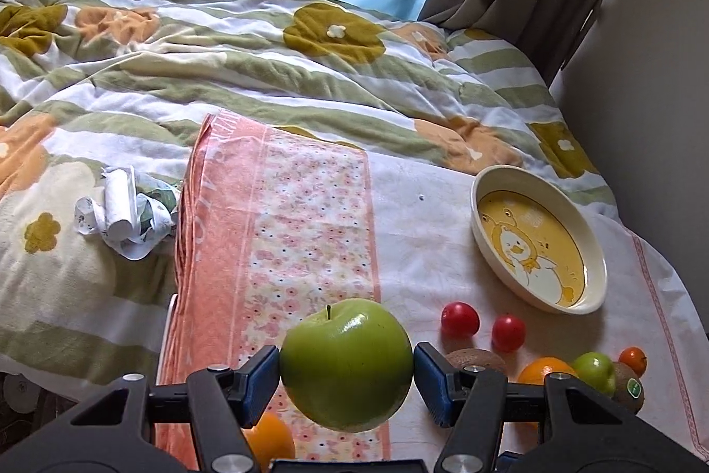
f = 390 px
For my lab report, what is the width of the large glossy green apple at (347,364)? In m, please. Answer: roughly 0.050 m
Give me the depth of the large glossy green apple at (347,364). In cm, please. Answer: roughly 12.9 cm
